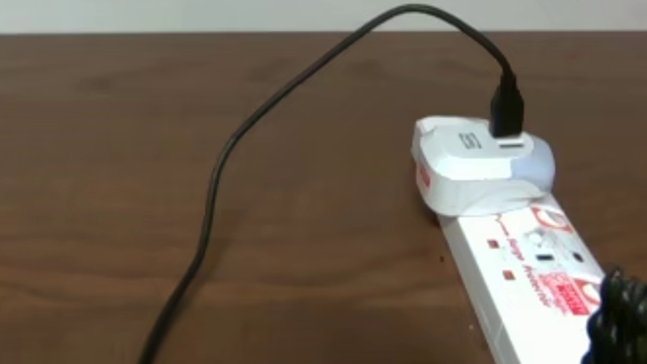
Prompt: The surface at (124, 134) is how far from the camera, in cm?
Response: 45.6 centimeters

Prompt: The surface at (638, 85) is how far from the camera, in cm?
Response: 55.7 centimeters

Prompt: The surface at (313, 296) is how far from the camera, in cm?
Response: 34.1 centimeters

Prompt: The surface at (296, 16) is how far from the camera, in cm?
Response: 61.3 centimeters

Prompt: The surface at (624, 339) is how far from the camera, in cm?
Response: 9.1 centimeters

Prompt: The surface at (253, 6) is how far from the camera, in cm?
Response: 60.3 centimeters

